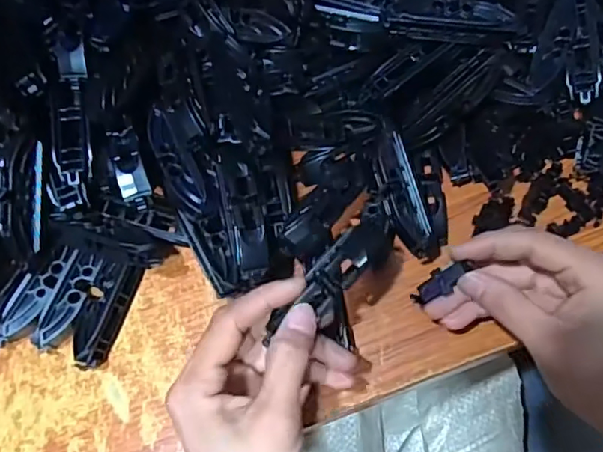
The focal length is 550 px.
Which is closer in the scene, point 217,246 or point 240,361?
point 240,361

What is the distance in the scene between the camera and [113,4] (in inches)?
12.34

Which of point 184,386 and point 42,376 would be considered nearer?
point 184,386

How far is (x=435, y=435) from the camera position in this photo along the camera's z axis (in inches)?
18.79

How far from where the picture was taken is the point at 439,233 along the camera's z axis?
318 mm

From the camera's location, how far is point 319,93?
0.333 m

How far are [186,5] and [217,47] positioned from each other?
0.105ft

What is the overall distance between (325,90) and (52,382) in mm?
231

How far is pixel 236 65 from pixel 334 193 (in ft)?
0.293

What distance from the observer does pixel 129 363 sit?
325mm

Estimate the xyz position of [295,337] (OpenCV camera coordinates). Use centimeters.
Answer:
(-0.2, 5.0, 25.2)

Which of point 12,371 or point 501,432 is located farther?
point 501,432

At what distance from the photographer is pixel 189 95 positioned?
0.314m

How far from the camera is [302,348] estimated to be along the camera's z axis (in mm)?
250

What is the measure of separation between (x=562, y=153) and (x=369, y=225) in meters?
0.129

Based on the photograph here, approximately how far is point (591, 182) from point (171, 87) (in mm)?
256

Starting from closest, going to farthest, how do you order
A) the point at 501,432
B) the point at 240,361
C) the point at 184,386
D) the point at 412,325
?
1. the point at 184,386
2. the point at 240,361
3. the point at 412,325
4. the point at 501,432

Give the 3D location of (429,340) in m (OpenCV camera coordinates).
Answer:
(0.072, 0.064, 0.309)

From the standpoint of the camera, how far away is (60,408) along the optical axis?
319 millimetres

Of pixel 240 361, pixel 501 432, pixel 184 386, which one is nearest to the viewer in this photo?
pixel 184 386

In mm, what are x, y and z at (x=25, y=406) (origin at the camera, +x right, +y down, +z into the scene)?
(-154, 101, 323)

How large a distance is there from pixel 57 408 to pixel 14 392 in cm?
2.9

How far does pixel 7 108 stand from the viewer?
0.303 meters
